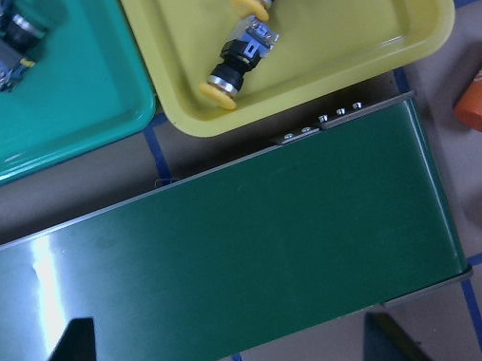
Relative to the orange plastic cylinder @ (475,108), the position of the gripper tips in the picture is lower.
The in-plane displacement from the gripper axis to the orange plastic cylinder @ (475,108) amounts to 0.229 meters to the right and 0.082 meters up.
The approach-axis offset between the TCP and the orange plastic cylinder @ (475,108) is 0.230 meters.
